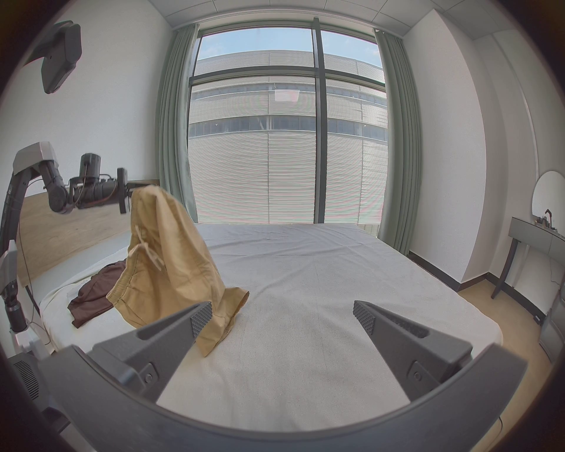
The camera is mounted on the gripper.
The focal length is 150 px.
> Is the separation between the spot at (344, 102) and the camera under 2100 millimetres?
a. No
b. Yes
b
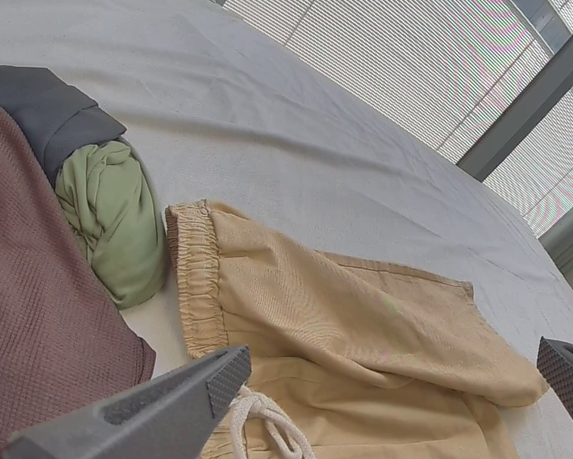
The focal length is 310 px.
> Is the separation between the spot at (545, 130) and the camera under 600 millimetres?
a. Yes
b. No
b
